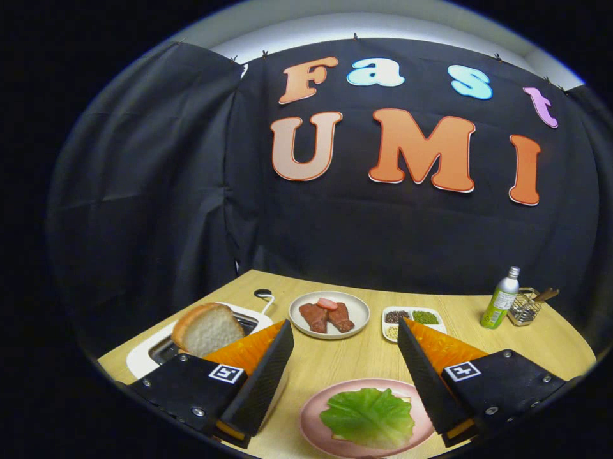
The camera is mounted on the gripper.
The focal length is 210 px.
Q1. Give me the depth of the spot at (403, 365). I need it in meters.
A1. The depth is 0.304 m.

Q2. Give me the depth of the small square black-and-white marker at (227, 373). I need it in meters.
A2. The depth is 0.066 m.

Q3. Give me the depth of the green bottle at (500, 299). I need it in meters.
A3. The depth is 0.318 m.

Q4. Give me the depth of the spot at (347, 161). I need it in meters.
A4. The depth is 0.720 m.

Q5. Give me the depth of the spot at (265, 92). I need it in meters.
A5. The depth is 0.828 m.

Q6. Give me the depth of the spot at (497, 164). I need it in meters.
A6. The depth is 0.465 m.

